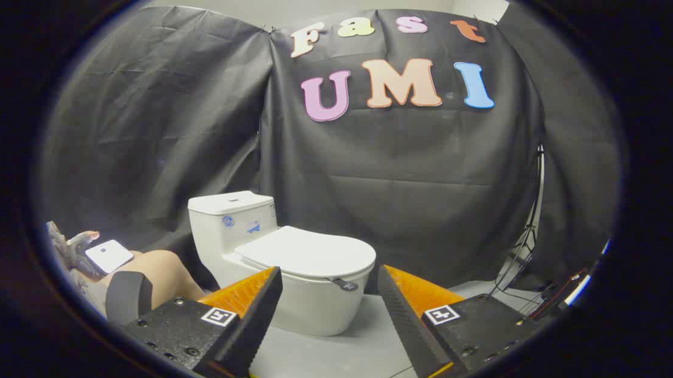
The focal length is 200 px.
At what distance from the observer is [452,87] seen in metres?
0.686

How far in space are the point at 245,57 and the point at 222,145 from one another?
818 millimetres

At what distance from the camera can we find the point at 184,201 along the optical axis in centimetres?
77.0

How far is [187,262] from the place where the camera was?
2.337ft

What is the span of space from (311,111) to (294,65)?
454mm

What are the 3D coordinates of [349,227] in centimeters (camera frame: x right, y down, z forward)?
(6.4, 21.4, 93.1)

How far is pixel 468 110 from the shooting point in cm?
67.8

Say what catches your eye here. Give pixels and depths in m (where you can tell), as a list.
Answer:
- phone (108,255)
- grey floor (361,354)
- white toilet (288,276): 0.435 m
- toilet lid (306,251): 0.581 m

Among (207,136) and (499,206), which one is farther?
(207,136)

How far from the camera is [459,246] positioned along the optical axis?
74.8cm

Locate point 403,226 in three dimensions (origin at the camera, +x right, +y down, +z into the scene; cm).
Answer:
(30.5, 19.6, 83.8)

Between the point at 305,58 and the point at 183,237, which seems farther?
the point at 305,58

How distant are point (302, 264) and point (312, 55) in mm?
1278

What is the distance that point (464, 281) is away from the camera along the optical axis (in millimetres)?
733

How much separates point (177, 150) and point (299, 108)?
732 millimetres

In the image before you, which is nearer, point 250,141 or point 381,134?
point 381,134

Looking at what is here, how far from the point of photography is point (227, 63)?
0.886 metres

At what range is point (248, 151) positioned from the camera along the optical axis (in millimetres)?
1032
